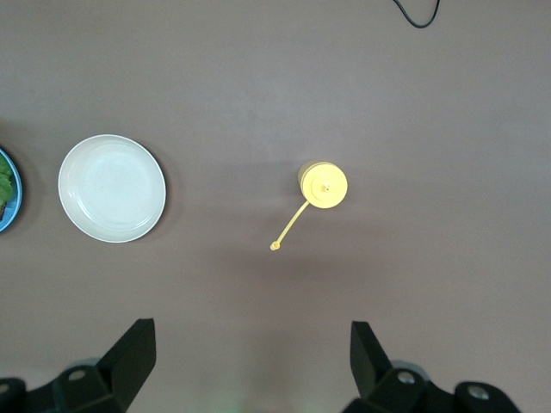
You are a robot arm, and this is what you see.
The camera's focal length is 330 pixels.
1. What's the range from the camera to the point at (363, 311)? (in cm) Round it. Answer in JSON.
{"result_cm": 66}
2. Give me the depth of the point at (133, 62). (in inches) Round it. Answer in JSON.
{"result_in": 23}
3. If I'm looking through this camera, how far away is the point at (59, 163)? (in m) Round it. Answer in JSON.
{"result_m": 0.62}
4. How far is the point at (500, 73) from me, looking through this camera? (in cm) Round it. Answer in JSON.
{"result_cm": 58}
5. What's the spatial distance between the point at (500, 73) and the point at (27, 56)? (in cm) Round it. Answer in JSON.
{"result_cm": 84}
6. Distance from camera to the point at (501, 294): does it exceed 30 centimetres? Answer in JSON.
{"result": true}
